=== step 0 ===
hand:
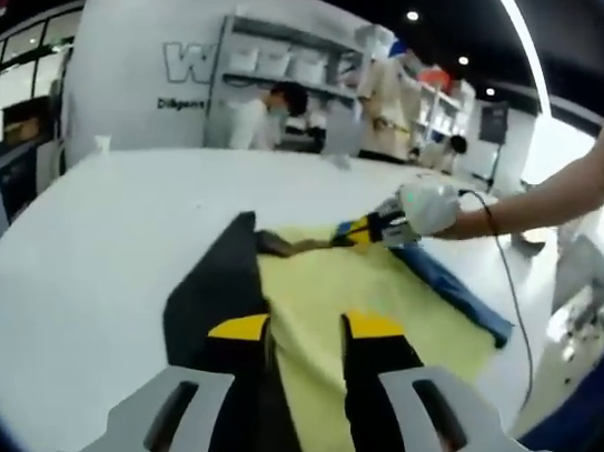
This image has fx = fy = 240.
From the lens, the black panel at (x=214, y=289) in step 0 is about 0.253 metres away.
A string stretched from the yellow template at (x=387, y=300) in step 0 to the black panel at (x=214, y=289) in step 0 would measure 0.227 metres.
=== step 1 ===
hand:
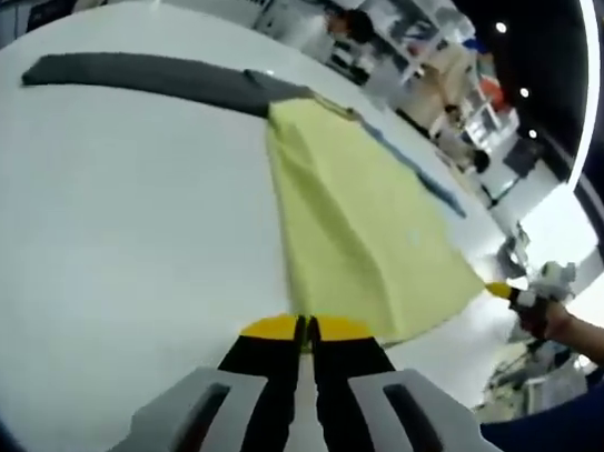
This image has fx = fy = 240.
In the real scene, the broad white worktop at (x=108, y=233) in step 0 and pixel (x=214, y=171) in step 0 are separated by 0.421 metres, point to point.
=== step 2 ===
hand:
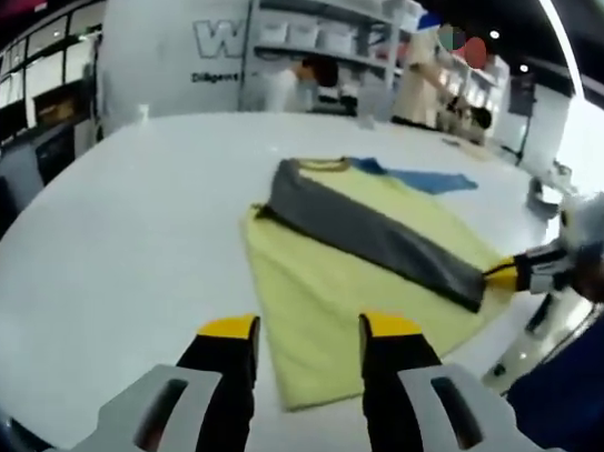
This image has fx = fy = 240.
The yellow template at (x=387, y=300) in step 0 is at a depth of 0.304 metres.
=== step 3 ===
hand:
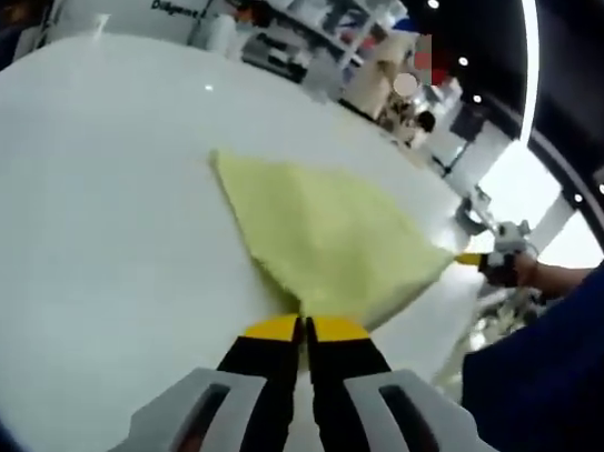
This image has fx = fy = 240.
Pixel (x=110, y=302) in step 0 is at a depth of 0.201 metres.
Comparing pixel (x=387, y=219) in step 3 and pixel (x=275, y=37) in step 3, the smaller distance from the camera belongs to pixel (x=387, y=219) in step 3.
